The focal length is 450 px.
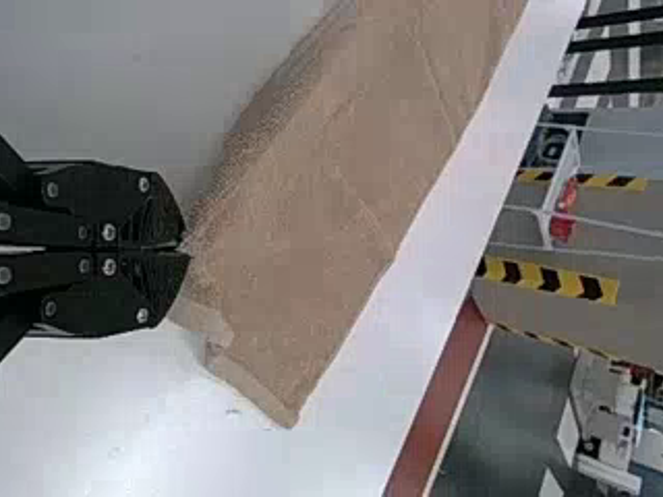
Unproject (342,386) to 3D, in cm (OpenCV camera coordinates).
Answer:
(1.2, 14.4, 46.9)

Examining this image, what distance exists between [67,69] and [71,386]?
178 mm

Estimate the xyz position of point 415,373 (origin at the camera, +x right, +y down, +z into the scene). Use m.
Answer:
(0.110, 0.164, 0.587)

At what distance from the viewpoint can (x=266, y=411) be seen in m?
0.39

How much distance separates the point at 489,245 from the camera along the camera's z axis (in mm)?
2447

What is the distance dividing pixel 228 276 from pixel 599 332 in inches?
102.25

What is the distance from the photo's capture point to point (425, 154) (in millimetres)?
503

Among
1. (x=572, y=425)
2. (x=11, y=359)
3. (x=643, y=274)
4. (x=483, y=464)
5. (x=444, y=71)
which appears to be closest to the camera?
(x=11, y=359)

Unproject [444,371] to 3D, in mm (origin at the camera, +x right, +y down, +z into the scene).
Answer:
(675, 736, 2677)

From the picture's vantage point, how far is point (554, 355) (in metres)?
4.87

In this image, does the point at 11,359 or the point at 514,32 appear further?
the point at 514,32

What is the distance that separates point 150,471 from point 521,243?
2.34 m

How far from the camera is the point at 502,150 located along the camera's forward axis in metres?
0.68

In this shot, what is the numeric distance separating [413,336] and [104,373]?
378 millimetres

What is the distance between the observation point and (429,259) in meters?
0.57

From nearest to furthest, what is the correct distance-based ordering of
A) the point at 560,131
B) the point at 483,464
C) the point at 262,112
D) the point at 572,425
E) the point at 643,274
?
the point at 262,112 → the point at 643,274 → the point at 560,131 → the point at 483,464 → the point at 572,425

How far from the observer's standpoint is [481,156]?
630mm

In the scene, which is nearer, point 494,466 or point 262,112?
point 262,112

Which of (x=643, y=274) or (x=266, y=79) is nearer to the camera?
(x=266, y=79)

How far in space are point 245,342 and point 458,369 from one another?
8.978ft

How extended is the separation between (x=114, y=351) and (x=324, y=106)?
0.24 m

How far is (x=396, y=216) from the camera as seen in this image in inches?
18.90

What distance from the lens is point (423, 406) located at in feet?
8.31
